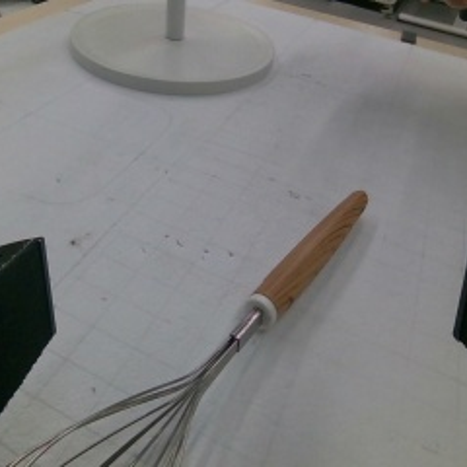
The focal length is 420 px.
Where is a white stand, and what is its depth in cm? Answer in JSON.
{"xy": [207, 57], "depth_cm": 41.3}
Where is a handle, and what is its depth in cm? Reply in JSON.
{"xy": [304, 259], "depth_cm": 22.2}
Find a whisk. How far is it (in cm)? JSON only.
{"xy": [144, 438], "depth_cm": 16.8}
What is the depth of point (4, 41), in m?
0.416
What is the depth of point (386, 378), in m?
0.199
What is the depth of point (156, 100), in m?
0.366
